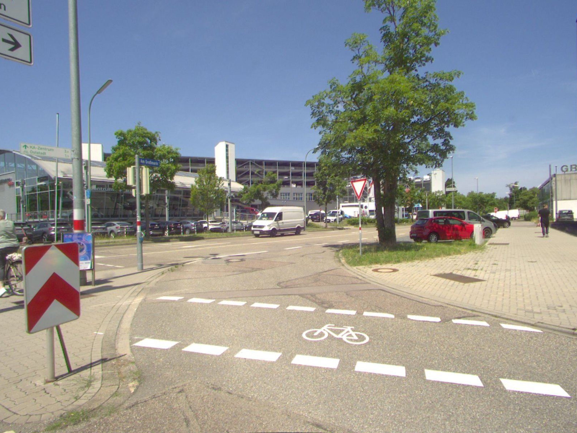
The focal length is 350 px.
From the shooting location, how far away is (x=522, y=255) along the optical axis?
41.8ft

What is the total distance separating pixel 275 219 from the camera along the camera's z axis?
3029 centimetres

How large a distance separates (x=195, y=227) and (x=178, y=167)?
11.3 m

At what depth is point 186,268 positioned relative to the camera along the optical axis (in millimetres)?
11448

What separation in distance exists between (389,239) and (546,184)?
7126 centimetres

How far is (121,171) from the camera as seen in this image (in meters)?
26.0

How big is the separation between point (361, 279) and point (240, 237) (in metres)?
21.7

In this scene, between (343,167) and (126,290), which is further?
(343,167)

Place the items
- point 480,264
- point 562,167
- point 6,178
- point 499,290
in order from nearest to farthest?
point 499,290 → point 480,264 → point 6,178 → point 562,167

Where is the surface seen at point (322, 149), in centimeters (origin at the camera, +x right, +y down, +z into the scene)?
(167, -321, 1764)

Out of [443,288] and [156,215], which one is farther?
[156,215]

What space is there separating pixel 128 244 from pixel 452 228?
19.4 metres

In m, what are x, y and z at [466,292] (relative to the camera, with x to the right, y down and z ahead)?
(3.81, 1.56, 7.57)

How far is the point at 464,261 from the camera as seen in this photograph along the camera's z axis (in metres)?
11.8

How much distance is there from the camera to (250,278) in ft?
30.9

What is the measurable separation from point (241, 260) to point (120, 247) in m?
10.9

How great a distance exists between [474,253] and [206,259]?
35.0 ft

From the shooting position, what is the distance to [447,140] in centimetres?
1560

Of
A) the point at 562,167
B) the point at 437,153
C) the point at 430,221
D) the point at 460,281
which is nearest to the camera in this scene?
the point at 460,281

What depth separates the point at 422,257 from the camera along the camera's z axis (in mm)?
12564

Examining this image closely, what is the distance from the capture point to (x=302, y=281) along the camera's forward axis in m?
9.17

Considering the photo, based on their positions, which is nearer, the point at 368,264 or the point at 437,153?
the point at 368,264

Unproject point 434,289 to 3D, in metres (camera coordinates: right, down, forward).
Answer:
(3.26, 1.57, 7.90)
